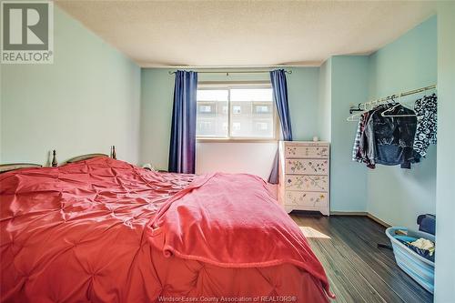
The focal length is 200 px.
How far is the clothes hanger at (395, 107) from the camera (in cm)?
207.4
